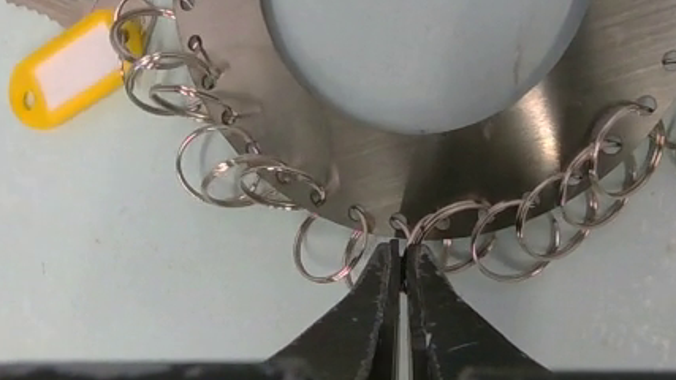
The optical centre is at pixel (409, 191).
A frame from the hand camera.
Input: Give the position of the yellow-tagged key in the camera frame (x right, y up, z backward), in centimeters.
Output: (-10.3, 3.4, -18.4)
